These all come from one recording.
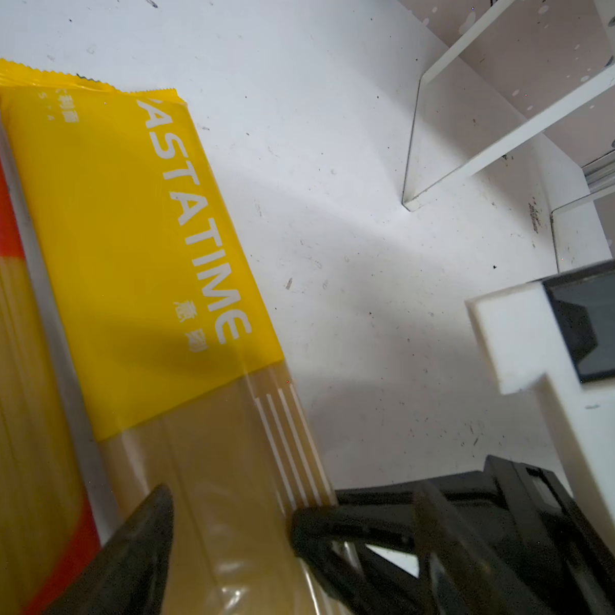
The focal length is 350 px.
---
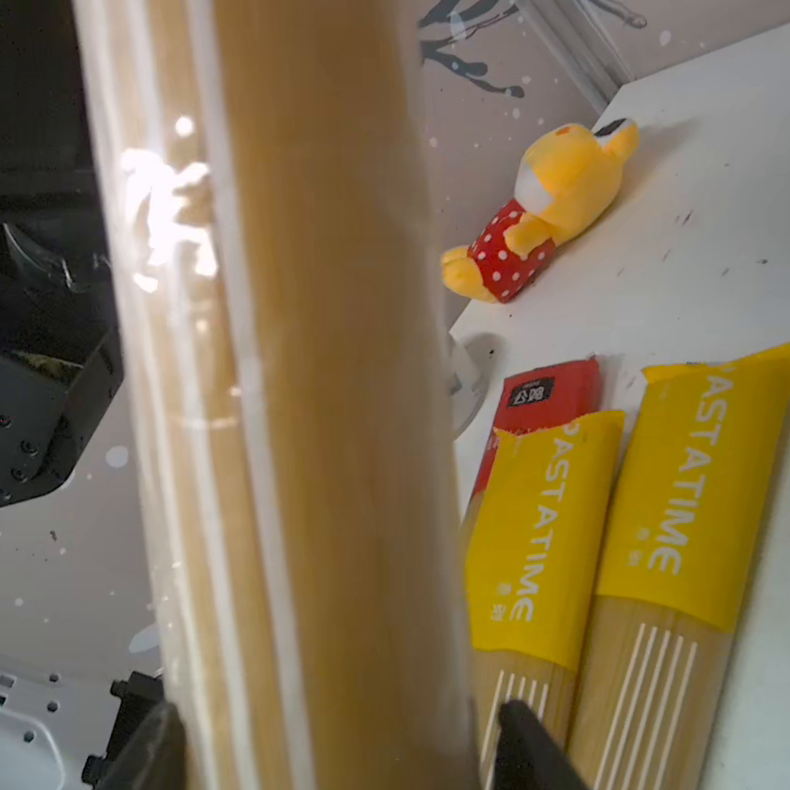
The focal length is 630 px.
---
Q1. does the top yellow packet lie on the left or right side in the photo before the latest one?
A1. left

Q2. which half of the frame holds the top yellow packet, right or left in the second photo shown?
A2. right

